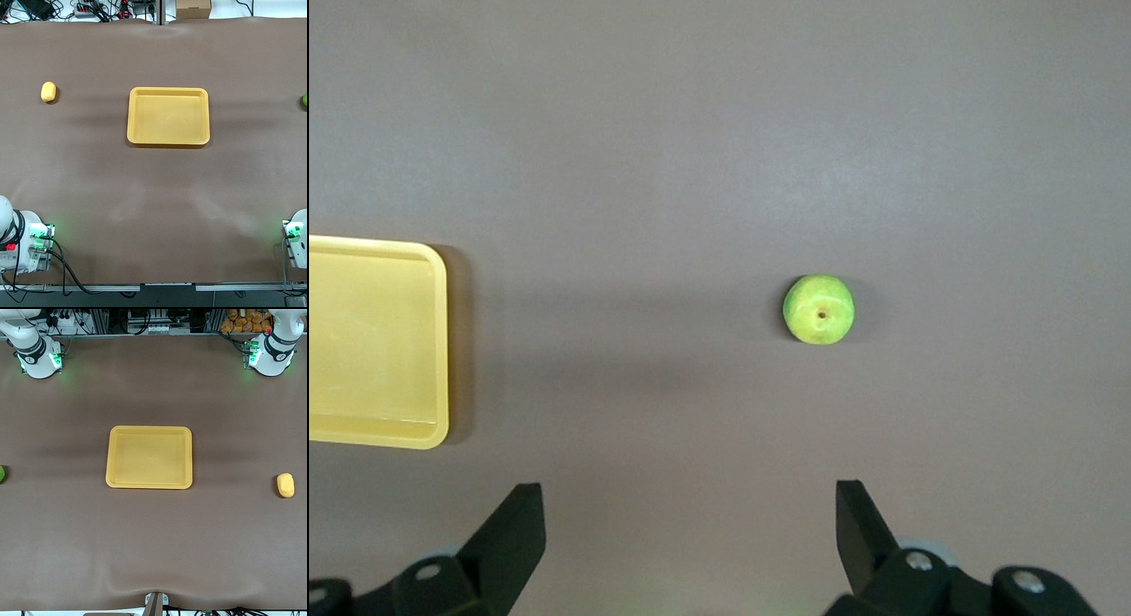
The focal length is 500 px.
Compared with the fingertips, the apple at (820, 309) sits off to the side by 12.2 cm to the right.
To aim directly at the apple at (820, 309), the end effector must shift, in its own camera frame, up.
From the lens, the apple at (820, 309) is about 54.7 cm away.
